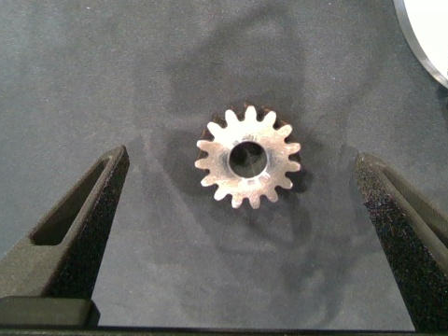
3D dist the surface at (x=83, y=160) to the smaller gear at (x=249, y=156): 83 mm.
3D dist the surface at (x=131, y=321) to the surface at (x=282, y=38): 177 mm.
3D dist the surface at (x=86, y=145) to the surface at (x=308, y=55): 114 mm.
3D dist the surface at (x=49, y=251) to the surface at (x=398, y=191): 105 mm.
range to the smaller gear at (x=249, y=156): 144 mm.
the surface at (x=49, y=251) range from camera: 73 mm.
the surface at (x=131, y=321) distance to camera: 180 mm.
